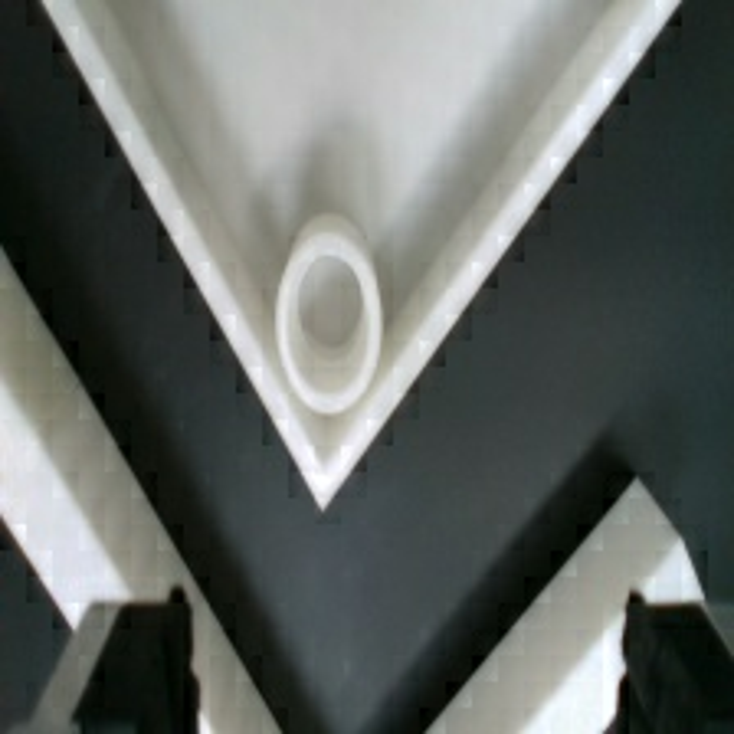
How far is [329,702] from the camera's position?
0.211m

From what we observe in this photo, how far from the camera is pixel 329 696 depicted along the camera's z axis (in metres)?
0.210

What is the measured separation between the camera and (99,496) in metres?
0.171

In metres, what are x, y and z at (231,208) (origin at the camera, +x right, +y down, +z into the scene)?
(-0.048, -0.030, 0.178)

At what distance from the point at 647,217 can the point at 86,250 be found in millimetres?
197

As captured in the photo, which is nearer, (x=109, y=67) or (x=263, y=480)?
(x=109, y=67)

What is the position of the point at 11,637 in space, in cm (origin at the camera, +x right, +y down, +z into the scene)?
(-14.2, 6.1, 20.3)

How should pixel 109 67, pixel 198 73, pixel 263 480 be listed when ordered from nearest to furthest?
1. pixel 109 67
2. pixel 198 73
3. pixel 263 480

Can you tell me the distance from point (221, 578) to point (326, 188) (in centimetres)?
9.3

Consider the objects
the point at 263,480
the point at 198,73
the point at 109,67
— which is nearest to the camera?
the point at 109,67

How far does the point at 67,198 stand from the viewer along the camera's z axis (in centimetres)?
17.5

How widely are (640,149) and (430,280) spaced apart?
0.257 ft

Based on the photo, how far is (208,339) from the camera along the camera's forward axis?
0.185m

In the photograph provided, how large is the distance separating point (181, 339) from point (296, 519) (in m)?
0.056

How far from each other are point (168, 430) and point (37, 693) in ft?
0.287

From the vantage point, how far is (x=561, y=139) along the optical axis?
0.155 metres

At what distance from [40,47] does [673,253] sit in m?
0.221

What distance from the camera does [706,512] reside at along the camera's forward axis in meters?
0.208

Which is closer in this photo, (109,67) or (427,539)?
(109,67)

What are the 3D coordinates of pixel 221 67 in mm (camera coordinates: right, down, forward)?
(-50, -54, 171)

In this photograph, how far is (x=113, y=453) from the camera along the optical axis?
183mm

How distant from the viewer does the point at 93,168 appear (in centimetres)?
17.4
